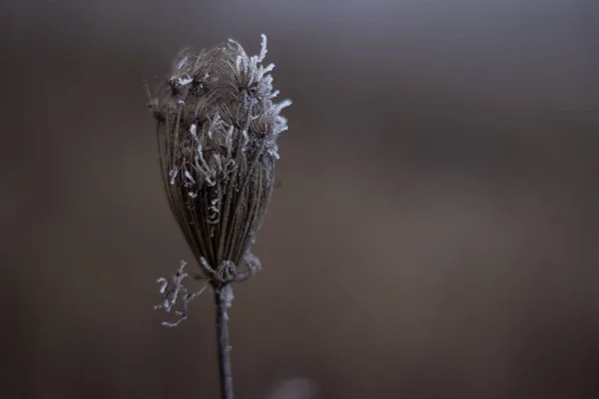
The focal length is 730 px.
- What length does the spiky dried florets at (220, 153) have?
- approx. 4.8 cm
